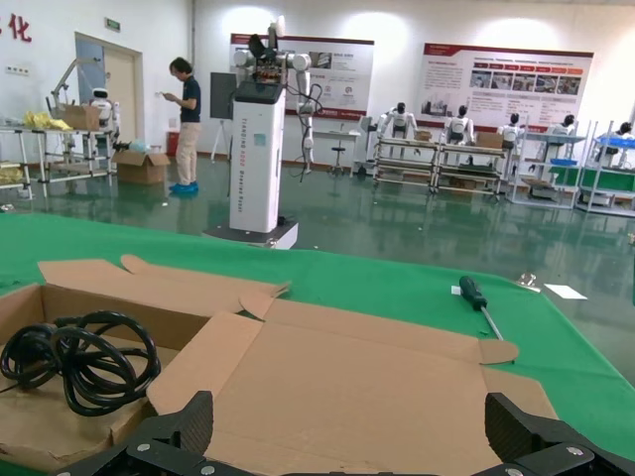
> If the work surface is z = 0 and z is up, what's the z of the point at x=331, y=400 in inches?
approximately 1.9 inches
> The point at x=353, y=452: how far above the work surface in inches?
approximately 1.8 inches
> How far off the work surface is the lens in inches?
approximately 10.7 inches
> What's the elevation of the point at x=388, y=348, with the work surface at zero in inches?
approximately 2.1 inches
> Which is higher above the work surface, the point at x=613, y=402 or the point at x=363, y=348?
the point at x=363, y=348
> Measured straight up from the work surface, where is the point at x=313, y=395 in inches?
approximately 1.9 inches
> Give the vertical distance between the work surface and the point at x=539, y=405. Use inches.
approximately 1.9 inches
